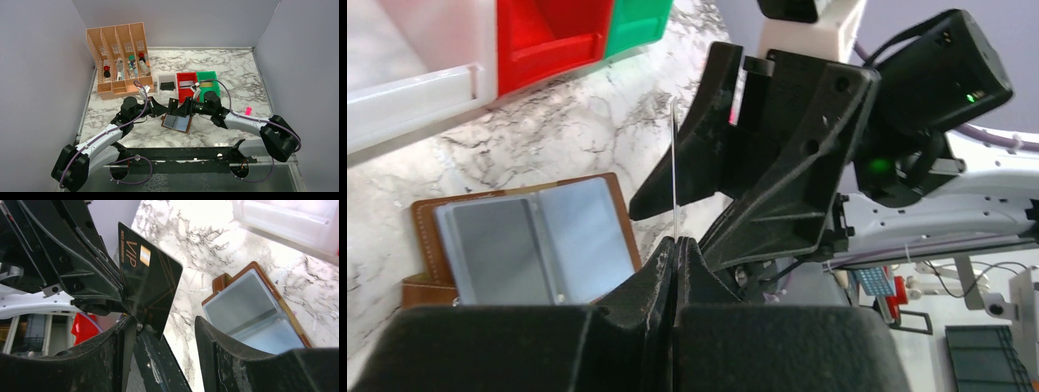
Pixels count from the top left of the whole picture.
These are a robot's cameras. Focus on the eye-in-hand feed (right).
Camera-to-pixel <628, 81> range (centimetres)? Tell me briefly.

Approximately 39.8 centimeters.

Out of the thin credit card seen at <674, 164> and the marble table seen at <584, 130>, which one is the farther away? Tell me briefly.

Looks like the marble table.

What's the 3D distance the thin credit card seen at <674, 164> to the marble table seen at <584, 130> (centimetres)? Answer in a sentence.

I'd say 16.0 centimeters.

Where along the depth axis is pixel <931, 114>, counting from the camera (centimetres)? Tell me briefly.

Maybe 21.7 centimeters.

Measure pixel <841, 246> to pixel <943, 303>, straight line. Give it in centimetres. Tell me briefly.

Looks like 268.9 centimeters.

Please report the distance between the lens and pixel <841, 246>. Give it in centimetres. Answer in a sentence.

The depth is 45.9 centimeters.

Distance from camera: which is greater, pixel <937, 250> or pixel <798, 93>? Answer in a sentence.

I'd go with pixel <937, 250>.

